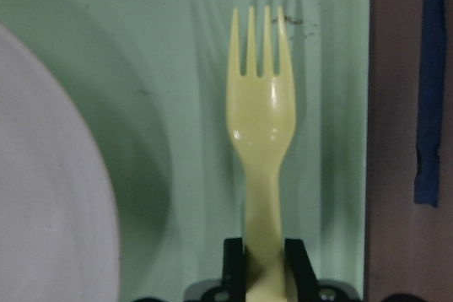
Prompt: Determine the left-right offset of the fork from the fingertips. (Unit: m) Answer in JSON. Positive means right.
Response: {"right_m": -0.002}

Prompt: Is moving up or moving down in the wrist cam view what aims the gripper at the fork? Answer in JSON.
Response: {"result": "up"}

